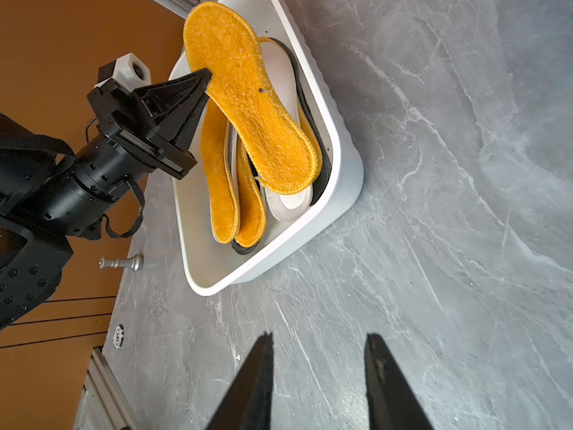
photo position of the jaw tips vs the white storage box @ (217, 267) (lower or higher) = lower
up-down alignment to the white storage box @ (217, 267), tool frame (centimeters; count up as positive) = -18.1
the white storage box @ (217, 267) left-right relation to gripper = left
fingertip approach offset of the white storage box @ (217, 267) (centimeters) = 23.3
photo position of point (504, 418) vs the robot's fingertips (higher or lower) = lower
